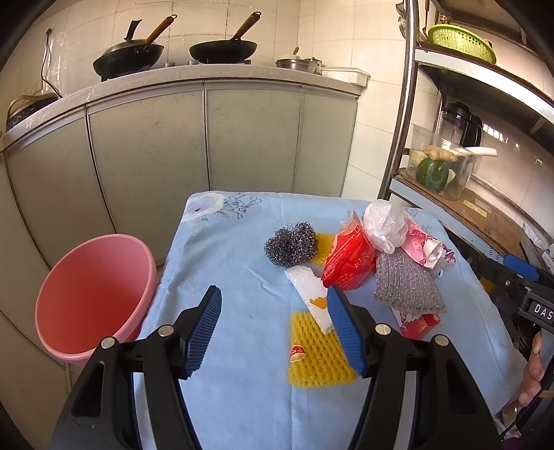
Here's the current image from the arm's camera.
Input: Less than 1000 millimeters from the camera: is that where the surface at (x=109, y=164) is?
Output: yes
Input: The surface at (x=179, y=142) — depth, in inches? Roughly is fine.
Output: 24 inches
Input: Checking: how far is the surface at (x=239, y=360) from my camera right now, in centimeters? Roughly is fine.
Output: 18 centimeters
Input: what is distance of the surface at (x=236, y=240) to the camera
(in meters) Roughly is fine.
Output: 0.31 meters
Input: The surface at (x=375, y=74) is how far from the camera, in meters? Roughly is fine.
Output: 0.75 meters
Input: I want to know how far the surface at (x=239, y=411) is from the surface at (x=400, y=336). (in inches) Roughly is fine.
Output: 6 inches
